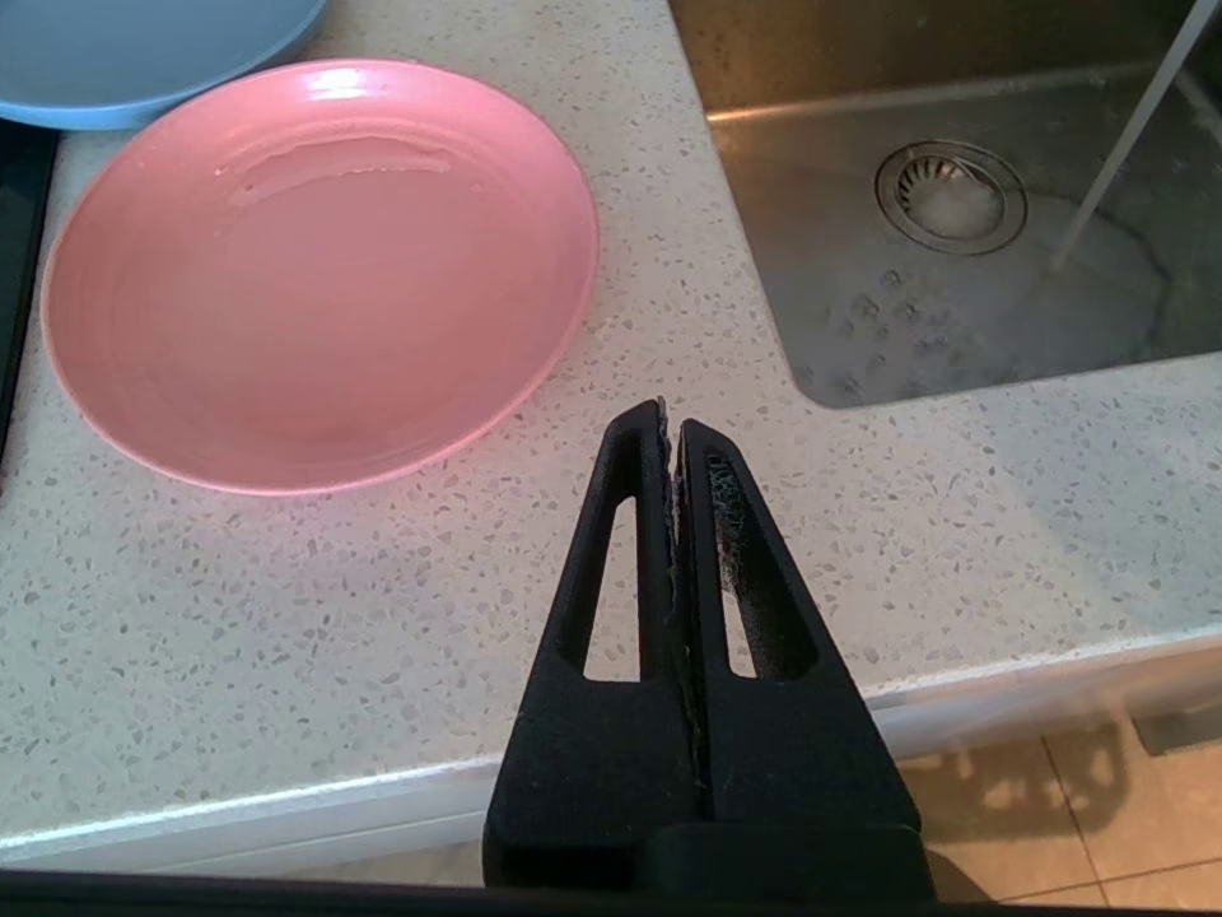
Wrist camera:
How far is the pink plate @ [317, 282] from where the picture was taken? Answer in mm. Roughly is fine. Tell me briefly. The depth is 338 mm.
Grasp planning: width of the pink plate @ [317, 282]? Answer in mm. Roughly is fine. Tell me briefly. Just about 203 mm.
